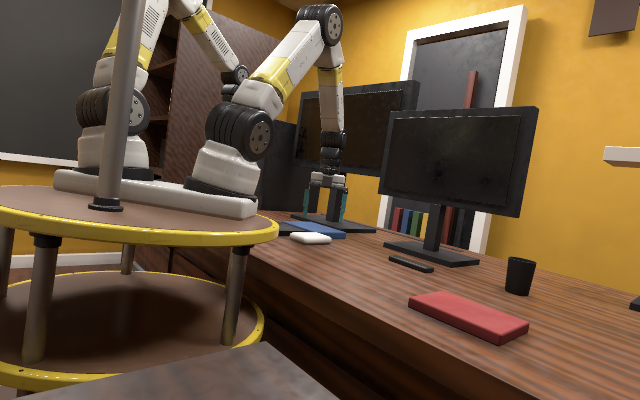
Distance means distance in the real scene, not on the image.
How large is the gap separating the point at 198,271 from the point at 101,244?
2.396 metres

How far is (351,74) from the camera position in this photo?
11.468 ft

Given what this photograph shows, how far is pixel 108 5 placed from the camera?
9.551 feet

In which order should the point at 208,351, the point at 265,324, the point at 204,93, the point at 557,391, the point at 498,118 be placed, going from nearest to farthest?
1. the point at 557,391
2. the point at 208,351
3. the point at 265,324
4. the point at 498,118
5. the point at 204,93

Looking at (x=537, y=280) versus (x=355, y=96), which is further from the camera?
(x=355, y=96)

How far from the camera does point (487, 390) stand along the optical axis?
50.1 centimetres

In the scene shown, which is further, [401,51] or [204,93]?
[401,51]

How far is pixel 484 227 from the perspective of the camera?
2.343 m

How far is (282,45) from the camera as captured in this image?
92.8 centimetres

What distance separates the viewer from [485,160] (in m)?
1.187

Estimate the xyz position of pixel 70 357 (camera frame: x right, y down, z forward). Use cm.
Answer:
(-39.2, 24.7, 57.8)

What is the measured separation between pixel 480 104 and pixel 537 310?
190.6 cm

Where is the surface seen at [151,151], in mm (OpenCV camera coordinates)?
(-1455, -419, 3178)

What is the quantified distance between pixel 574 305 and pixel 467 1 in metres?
2.466

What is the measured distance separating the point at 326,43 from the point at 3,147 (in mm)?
2808

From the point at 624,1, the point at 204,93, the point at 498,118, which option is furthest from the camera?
the point at 204,93

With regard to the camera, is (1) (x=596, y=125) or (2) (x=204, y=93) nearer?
(1) (x=596, y=125)

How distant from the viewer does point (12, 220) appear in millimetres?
515

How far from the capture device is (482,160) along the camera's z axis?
1.194 metres

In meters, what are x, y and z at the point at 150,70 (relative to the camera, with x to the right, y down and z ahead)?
(-1.364, -1.042, 2.962)

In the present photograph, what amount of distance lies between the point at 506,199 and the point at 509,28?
1686 mm

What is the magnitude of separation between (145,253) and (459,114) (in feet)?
4.809

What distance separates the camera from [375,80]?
3268 mm
